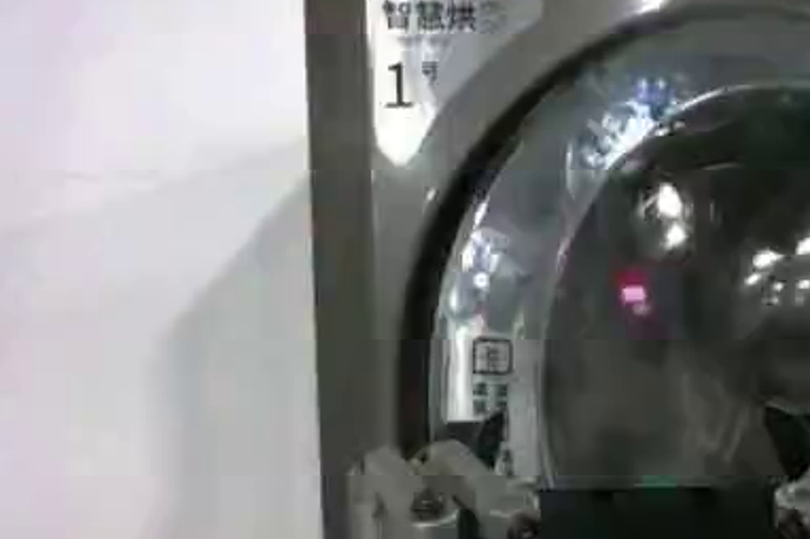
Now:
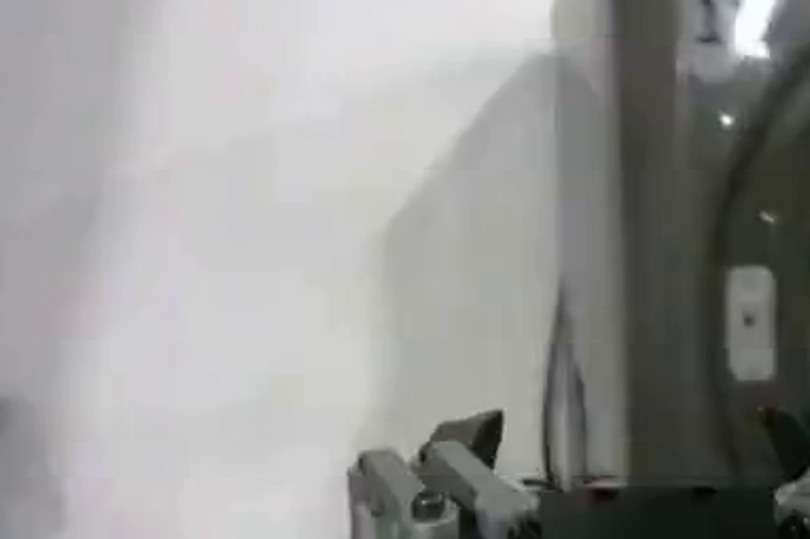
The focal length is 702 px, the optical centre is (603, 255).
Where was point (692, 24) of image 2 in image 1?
[383, 89]
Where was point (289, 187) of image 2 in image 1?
[50, 293]
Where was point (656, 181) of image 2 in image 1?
[347, 254]
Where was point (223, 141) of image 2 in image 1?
out of view
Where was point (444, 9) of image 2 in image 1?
[238, 101]
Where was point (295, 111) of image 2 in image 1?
[61, 210]
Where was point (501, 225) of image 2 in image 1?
[303, 323]
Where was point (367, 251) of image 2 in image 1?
[145, 359]
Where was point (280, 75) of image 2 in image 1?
[44, 171]
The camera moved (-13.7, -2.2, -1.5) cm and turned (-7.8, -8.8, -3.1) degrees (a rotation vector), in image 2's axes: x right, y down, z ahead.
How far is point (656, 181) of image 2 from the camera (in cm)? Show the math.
In image 1: (347, 254)
Lens distortion: small
With the camera's turn undone = (347, 254) rotated by (7.8, 8.8, 3.1) degrees = (465, 149)
Shift in x = 465 - 656 = -191 px
Pixels from centre = 465 - 603 = -138 px
Depth = (focal length * move right - pixels from centre * move ahead) / shift = (702 * (-13.7) - (-138) * (-1.5)) / (-191) = (-9617.4 - 207) / (-191) = -9824.4 / (-191) = 51.4 cm
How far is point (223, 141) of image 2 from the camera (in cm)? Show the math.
In image 1: out of view, so can't triangulate
Depth: about 115.9 cm
